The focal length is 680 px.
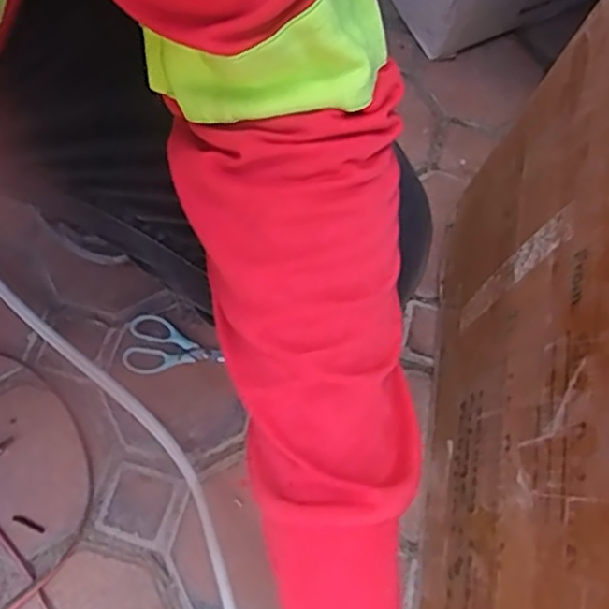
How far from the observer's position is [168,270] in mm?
390

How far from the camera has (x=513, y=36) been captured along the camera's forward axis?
83.9 cm

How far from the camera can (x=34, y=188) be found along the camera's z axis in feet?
1.322

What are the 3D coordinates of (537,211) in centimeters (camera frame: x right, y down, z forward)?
(15.6, -6.3, 44.9)

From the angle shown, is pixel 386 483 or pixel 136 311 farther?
pixel 136 311

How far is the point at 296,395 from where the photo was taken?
27.3cm

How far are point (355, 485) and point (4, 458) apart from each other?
0.492 m

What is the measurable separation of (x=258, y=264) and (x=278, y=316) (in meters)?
0.023

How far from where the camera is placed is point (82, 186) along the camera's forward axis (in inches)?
15.04

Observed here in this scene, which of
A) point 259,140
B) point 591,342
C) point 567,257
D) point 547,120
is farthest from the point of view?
point 547,120

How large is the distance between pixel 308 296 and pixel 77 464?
459mm

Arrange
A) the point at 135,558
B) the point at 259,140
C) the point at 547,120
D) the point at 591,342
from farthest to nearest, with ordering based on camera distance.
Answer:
the point at 135,558 > the point at 547,120 > the point at 591,342 > the point at 259,140

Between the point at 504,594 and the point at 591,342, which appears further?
the point at 504,594

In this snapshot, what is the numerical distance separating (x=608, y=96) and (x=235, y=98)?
0.764 feet

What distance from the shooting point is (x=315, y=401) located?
269 mm

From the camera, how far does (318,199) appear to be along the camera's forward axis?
264mm

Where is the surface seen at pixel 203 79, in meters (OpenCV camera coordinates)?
(-0.042, -0.093, 0.269)

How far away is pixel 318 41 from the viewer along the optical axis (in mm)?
237

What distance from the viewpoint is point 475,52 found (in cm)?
82.0

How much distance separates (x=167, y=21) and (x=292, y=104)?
2.22 inches

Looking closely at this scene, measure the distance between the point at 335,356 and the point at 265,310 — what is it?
3.4cm

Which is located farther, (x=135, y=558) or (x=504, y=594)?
(x=135, y=558)

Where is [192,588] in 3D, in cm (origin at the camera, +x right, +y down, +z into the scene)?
(-9.8, 24.5, 61.7)
